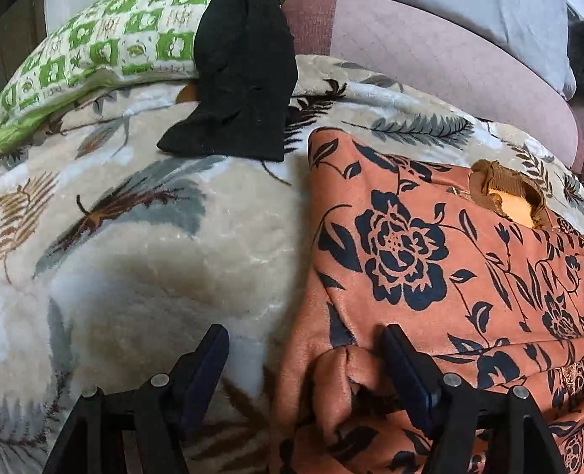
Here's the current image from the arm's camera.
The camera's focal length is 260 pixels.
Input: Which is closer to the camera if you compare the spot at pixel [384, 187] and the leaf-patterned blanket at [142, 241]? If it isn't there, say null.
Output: The leaf-patterned blanket at [142, 241]
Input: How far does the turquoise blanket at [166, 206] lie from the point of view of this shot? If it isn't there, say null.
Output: null
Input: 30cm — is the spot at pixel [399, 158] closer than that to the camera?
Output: Yes
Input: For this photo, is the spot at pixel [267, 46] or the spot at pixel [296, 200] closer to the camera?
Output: The spot at pixel [296, 200]
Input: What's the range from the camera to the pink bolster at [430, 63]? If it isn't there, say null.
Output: About 31.4cm
